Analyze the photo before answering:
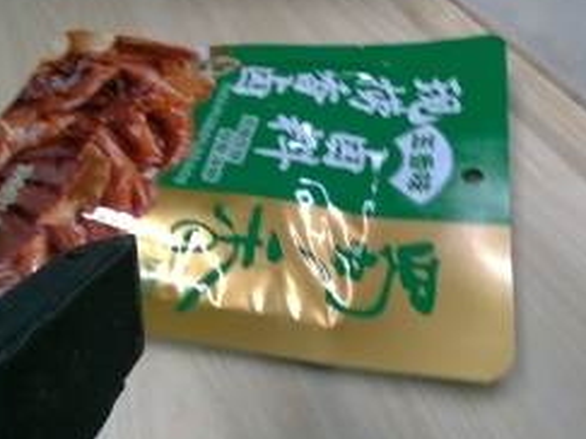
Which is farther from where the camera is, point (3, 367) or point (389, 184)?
point (389, 184)

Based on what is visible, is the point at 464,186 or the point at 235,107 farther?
the point at 235,107

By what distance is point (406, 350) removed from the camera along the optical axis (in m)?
0.161

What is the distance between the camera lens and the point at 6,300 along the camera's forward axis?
0.233 ft

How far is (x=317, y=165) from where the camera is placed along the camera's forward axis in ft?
0.675

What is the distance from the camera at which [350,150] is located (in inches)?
8.28

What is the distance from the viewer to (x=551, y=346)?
16.2cm

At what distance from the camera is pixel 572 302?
17.0cm

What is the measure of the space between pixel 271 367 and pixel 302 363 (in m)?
0.010

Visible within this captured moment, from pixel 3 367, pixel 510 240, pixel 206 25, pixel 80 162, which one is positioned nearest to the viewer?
pixel 3 367

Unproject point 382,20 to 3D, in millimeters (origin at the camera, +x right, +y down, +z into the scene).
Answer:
(49, -109, 282)

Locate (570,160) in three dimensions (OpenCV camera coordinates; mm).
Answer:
(115, -24, 207)

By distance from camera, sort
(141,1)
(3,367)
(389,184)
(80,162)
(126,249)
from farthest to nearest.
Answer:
1. (141,1)
2. (80,162)
3. (389,184)
4. (126,249)
5. (3,367)

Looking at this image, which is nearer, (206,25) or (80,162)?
(80,162)

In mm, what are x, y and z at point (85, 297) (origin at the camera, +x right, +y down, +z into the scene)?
(-28, 11, 74)

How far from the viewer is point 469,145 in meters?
0.204

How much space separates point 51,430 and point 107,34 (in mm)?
258

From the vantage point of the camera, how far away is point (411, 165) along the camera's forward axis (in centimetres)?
20.3

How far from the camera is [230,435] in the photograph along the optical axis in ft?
0.525

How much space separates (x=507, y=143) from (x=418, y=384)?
0.334 feet

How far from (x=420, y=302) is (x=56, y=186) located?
14.8 cm

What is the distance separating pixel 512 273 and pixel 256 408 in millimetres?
98

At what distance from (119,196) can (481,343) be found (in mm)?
142
